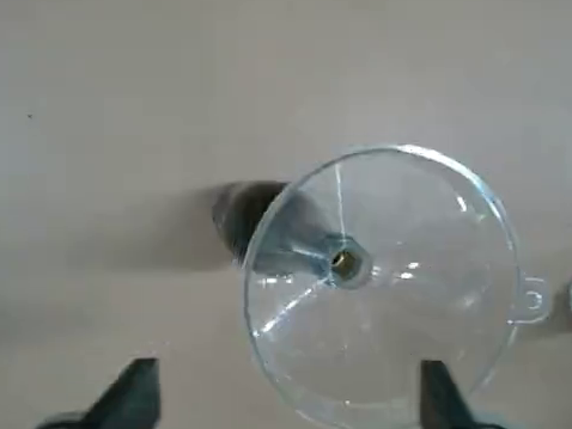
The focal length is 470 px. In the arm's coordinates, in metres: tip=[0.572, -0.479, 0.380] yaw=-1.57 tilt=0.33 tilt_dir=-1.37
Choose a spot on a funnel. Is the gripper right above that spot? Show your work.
Funnel: at (353, 271)
Going straight down, the gripper lands at: (205, 243)
Offset right in the picture ~ 0.061 m
Offset up in the picture ~ 0.013 m (measured in the arm's xy plane; from this camera angle, the point appears below the landing spot)
Picture right, in the arm's axes = (cos(yaw), sin(yaw)) = (cos(-1.57), sin(-1.57)) = (0.001, -1.000)
Picture up, in the arm's axes = (-sin(yaw), cos(yaw)) = (1.000, 0.001)
Move = offset right * picture right + offset up * picture up = 0.061 * (0.001, -1.000) + 0.013 * (1.000, 0.001) = (0.013, -0.061) m
Target = tip + move = (0.572, -0.479) + (0.013, -0.061) = (0.585, -0.540) m
Length of the move = sqrt(0.013**2 + (-0.061)**2) = 0.062 m
Lined up (within 0.02 m)? 0.062 >= 0.02, so no
